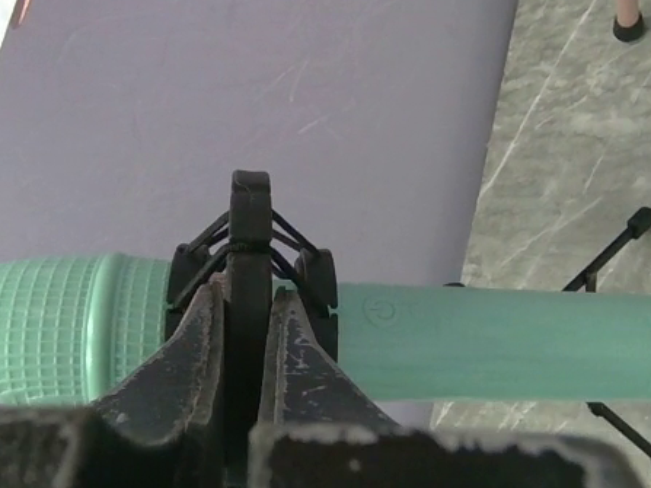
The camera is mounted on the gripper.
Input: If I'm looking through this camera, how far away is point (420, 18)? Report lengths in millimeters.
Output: 505 mm
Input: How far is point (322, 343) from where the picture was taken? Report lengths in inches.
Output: 5.5 in
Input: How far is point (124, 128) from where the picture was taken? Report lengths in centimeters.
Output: 36.7 cm
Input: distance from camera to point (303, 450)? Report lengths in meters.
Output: 0.033 m
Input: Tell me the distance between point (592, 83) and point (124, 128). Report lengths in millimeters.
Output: 348 mm
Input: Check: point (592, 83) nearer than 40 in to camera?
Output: yes
